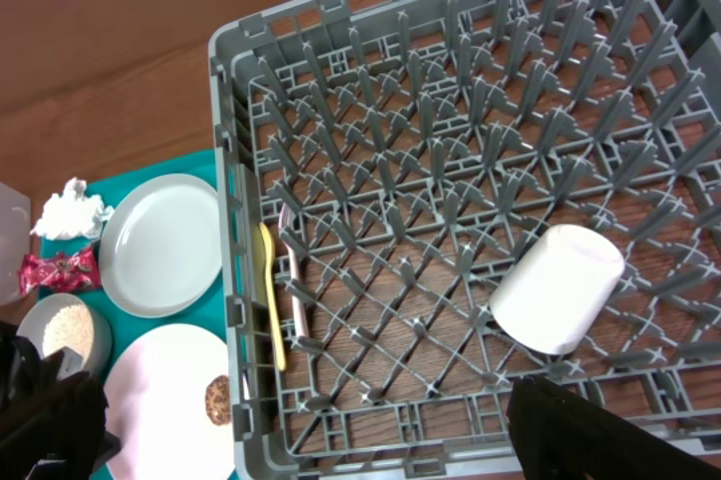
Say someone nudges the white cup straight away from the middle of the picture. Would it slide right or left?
right
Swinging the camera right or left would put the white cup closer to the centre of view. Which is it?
right
